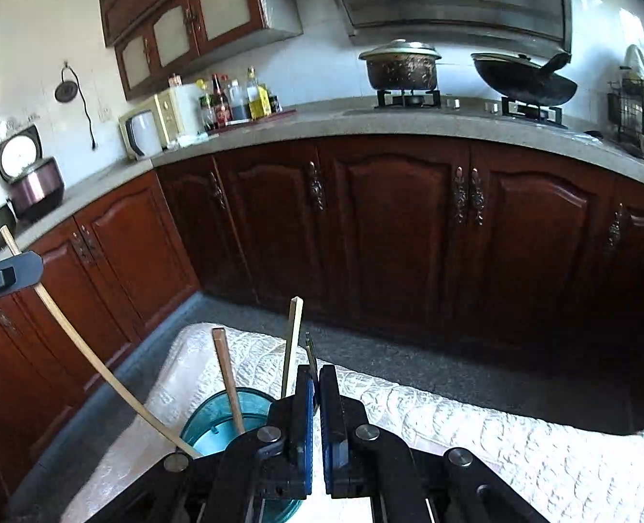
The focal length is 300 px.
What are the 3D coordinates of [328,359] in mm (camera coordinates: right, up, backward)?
(24, -356, -1046)

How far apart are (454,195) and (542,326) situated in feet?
1.60

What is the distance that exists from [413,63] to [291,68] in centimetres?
72.5

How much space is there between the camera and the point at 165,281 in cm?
124.3

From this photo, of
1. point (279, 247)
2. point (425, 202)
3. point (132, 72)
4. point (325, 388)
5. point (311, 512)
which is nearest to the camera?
point (325, 388)

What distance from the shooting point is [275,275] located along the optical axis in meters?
1.13

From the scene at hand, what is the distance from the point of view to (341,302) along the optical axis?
1.05 metres

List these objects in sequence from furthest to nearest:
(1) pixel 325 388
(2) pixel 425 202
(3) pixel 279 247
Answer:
(3) pixel 279 247 → (2) pixel 425 202 → (1) pixel 325 388

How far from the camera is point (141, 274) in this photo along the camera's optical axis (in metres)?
1.12

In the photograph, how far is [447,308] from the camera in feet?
2.82

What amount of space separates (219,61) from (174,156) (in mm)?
714

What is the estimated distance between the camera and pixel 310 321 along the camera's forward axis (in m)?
1.20

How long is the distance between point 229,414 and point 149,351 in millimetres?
1227

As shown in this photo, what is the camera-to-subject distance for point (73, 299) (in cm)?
83.3

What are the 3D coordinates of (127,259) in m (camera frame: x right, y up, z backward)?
(-0.799, 0.031, -1.050)

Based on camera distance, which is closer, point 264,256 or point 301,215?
point 301,215

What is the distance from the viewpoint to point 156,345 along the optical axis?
48.03 inches

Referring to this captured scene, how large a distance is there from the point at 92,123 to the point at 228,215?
1.10 metres

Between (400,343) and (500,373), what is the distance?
39.6 centimetres

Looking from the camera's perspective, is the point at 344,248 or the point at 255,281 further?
the point at 255,281

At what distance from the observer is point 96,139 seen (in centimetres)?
120.3

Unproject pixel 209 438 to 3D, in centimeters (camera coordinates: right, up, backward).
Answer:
(-10.2, -15.7, -22.1)

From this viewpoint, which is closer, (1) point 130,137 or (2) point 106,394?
(2) point 106,394
